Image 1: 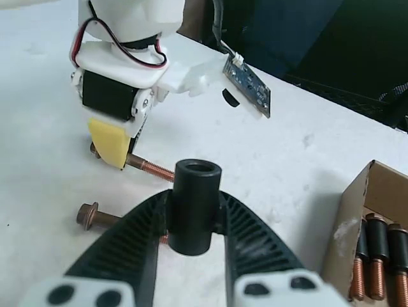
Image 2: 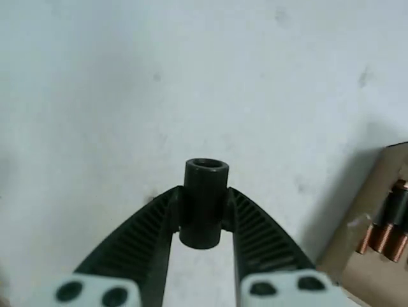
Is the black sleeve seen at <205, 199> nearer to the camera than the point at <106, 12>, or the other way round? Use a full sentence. Of the two, the point at <106, 12> and the black sleeve seen at <205, 199>, the one nearest the camera is the black sleeve seen at <205, 199>.
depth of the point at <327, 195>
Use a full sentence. Measured from the camera, the point at <327, 195> is 293 millimetres away.
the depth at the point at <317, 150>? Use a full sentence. The point at <317, 150> appears at a camera distance of 298 millimetres.
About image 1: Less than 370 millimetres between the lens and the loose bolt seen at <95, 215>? yes
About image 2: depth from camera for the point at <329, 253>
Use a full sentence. From the lens, the point at <329, 253> is about 267 millimetres away.
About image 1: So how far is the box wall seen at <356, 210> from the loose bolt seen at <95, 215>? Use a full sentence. In the real scene, the box wall seen at <356, 210> and the loose bolt seen at <95, 215> are separated by 191 millimetres, point to point.
